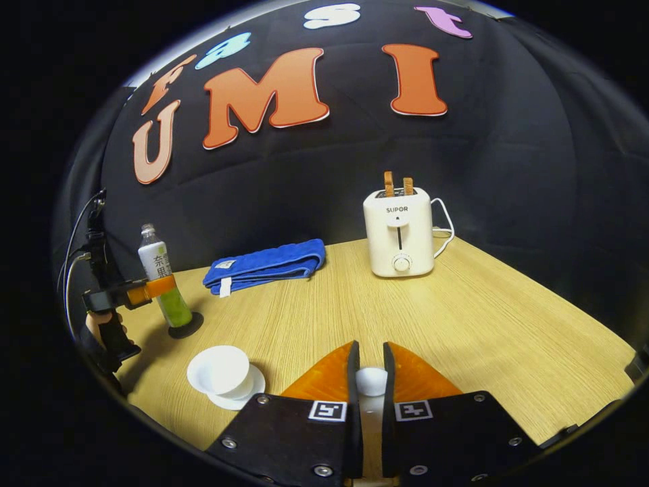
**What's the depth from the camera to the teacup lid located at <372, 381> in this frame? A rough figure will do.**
9 cm

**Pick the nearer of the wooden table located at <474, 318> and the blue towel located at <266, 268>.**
the wooden table

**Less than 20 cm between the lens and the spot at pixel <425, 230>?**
no

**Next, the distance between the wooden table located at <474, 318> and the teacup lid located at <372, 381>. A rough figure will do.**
21 cm

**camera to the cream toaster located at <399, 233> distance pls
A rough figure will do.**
35 cm

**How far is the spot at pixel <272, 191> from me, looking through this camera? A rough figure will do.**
58 cm

